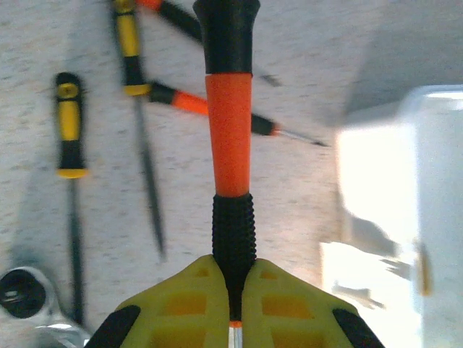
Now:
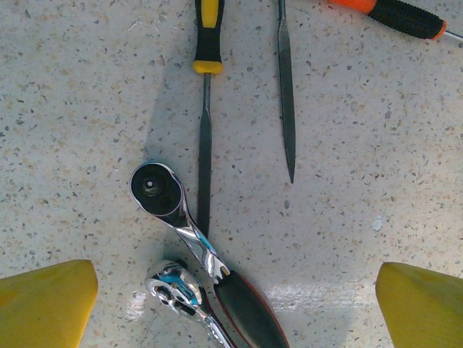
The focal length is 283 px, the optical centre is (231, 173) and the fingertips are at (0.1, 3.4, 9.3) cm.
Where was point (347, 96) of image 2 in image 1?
[207, 184]
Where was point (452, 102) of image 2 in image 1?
[293, 181]
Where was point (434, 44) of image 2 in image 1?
[272, 138]
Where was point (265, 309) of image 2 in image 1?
out of view
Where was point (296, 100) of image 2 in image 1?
[162, 191]
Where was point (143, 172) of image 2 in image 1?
[6, 282]
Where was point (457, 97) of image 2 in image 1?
[296, 177]
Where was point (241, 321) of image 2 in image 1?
out of view
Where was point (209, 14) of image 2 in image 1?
[69, 129]
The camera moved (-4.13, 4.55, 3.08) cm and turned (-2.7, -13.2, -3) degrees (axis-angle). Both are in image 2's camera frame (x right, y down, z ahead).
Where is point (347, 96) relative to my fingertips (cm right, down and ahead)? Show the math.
Match in image 1: (207, 184)
Lens distortion: small
Corrected for the turn = (207, 184) rotated by (2.7, 13.2, 3) degrees = (272, 171)
Disparity in x = 272 - 347 = -75 px
Pixels from centre = 272 - 231 = 41 px
Depth = (focal length * move right - pixels from centre * move ahead) / disparity = (283 * (-4.13) - 41 * 3.08) / (-75) = (-1168.79 - 126.28) / (-75) = -1295.07 / (-75) = 17.3 cm
Right of the camera = (x - centre x) * depth / focal length = (347 - 231) * 17.3 / 283 = 7.1 cm
Down from the camera = (y - centre y) * depth / focal length = (96 - 173) * 17.3 / 283 = -4.7 cm
Offset = (right, down, depth) - fingertips = (7.1, -4.7, 17.3) - (0.1, 3.4, 9.3) = (7.0, -8.1, 8.0) cm
Between the fingers? no
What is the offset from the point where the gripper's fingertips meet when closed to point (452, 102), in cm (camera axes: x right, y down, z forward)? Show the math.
Match in image 1: (293, 181)
Lens distortion: small
Corrected for the turn = (293, 181) rotated by (2.7, 13.2, 3) degrees = (366, 173)
Disparity in x = 366 - 452 = -86 px
Pixels from centre = 366 - 231 = 135 px
Depth = (focal length * move right - pixels from centre * move ahead) / disparity = (283 * (-4.13) - 135 * 3.08) / (-86) = (-1168.79 - 415.8) / (-86) = -1584.59 / (-86) = 18.4 cm
Right of the camera ~ 14.6 cm
Down from the camera ~ -4.7 cm
Offset = (right, down, depth) - fingertips = (14.6, -4.7, 18.4) - (0.1, 3.4, 9.3) = (14.5, -8.1, 9.1) cm
Between the fingers? no
